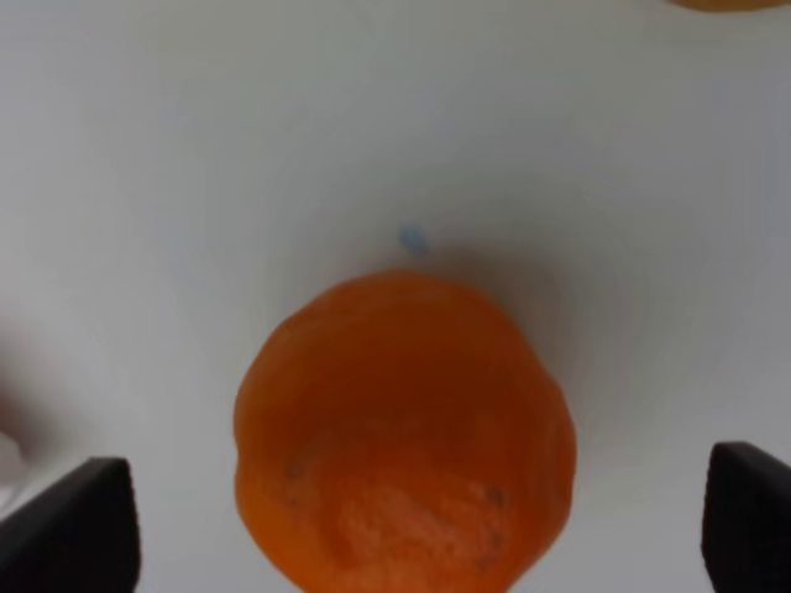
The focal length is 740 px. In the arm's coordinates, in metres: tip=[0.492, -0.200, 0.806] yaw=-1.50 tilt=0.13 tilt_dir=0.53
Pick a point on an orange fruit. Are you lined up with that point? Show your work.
Orange fruit: pixel (402, 419)
Going straight down, the gripper lands at: (426, 429)
Offset right in the image ≈ -0.005 m
Offset up in the image ≈ 0.001 m
Image right, in the arm's axes = (cos(yaw), sin(yaw)) = (cos(-1.50), sin(-1.50)) = (0.071, -0.997)
Image up, in the arm's axes = (-sin(yaw), cos(yaw)) = (0.997, 0.071)
Move = offset right × image right + offset up × image up = -0.005 × (0.071, -0.997) + 0.001 × (0.997, 0.071) = (0.001, 0.005) m
Target = tip + move = (0.492, -0.200) + (0.001, 0.005) = (0.493, -0.195) m
Distance to move = √(0.001² + 0.005²) = 0.005 m
Lined up (within 0.02 m)? 0.005 < 0.02, so yes
